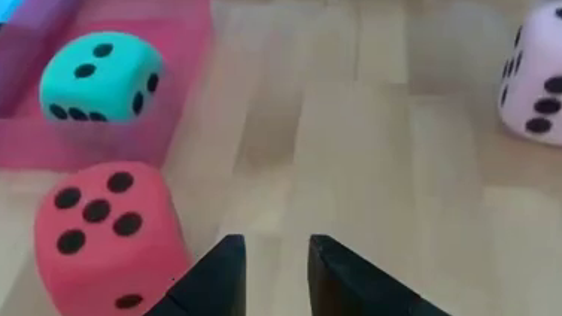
> Would you say the spot at <184, 114> or the spot at <509, 310> is farther from the camera?
The spot at <184, 114>
> Where along the depth axis is the spot at <2, 182>, counting from the camera, in cm? Round it.
39 centimetres
> which of the spot at <160, 233> and the spot at <526, 288> does the camera see from farther away
The spot at <526, 288>
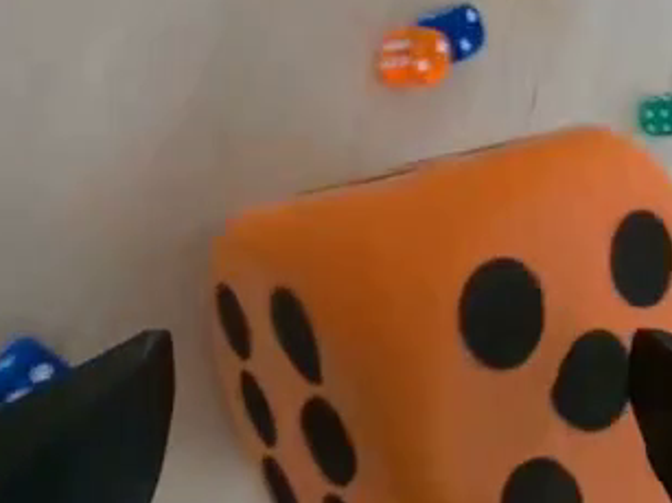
> Would you say the spot at <318, 455> or the spot at <73, 480> is farther from the camera?
The spot at <318, 455>
> Where along the depth axis is the spot at <27, 97>, counting from the camera, in cm? Round it.
14 centimetres
> which of the spot at <27, 151> and the spot at <215, 499> does the camera see from farther away
The spot at <215, 499>
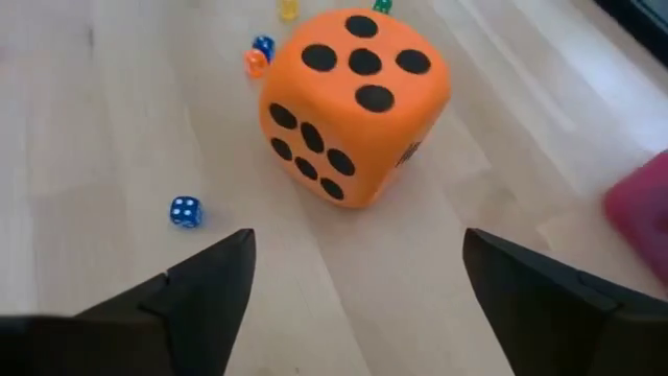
> Would you say the spot at <294, 28> or the spot at <219, 250> is farther from the camera?
The spot at <294, 28>
> Where along the depth axis is the spot at <424, 118>, counting from the camera, in cm? Round it.
15 centimetres
> which of the spot at <538, 357> and the spot at <24, 266> does the camera see from farther away
The spot at <24, 266>
